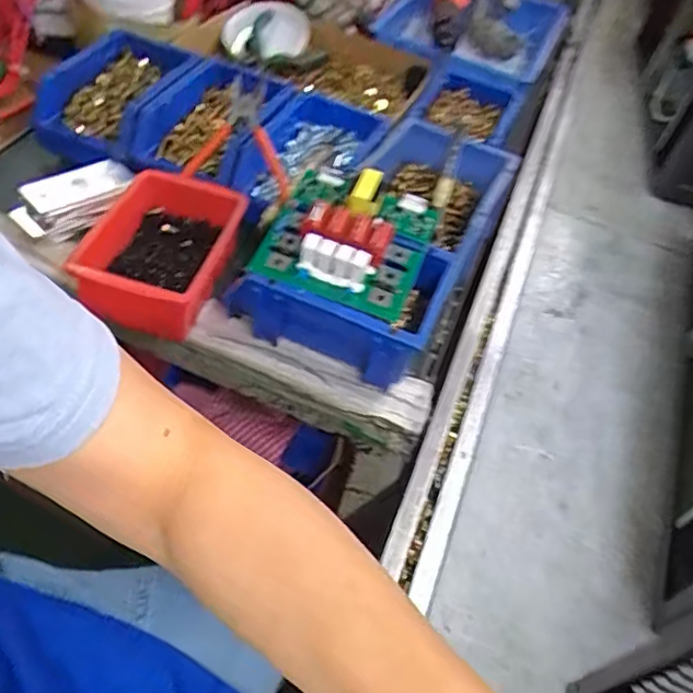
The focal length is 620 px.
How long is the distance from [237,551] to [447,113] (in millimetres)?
580

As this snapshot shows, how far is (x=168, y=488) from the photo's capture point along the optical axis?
284mm

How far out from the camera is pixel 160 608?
487mm

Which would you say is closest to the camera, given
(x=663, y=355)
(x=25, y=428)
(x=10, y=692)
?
(x=25, y=428)

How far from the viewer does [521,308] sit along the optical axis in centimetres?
63.2

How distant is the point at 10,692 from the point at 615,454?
47.7 centimetres

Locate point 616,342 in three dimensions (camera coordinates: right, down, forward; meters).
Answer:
(0.264, -0.004, 0.609)

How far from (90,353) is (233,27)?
2.122 ft

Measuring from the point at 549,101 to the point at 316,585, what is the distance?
2.871 ft

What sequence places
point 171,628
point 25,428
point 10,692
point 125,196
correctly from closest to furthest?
point 25,428 → point 10,692 → point 171,628 → point 125,196

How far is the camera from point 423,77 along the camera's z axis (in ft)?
2.357

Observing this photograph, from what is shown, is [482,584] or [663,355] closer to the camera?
[482,584]

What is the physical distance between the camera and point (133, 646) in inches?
17.93

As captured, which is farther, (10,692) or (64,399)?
(10,692)

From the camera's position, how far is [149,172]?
54.5 centimetres

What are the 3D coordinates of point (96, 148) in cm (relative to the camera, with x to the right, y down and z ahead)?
(-23.7, -18.8, 58.6)

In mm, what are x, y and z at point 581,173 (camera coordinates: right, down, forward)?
(299, -220, 789)

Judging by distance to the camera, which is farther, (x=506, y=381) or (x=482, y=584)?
(x=506, y=381)

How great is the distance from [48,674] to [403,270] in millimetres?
373

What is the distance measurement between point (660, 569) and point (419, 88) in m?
0.554

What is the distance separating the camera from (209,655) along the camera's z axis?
472 millimetres

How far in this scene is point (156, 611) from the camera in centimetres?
48.3

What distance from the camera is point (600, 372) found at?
577 millimetres
